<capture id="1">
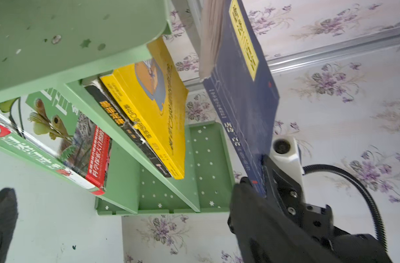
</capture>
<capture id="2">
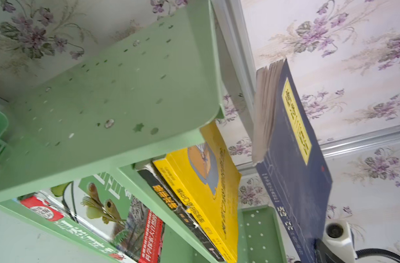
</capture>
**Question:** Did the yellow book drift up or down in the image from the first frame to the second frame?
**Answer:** down

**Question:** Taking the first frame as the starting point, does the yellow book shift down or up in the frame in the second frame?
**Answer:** down

